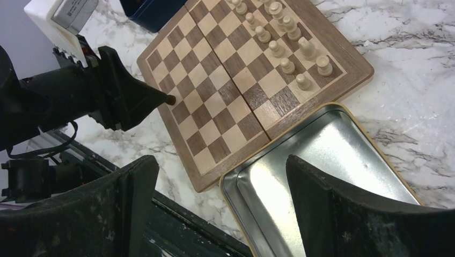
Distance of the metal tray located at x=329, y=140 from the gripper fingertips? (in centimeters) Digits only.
19.5
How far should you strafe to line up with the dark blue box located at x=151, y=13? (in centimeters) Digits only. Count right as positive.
-13.7
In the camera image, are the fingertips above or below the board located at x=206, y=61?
below
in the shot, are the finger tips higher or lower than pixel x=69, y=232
higher
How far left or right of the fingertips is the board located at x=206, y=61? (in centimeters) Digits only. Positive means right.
-3.0
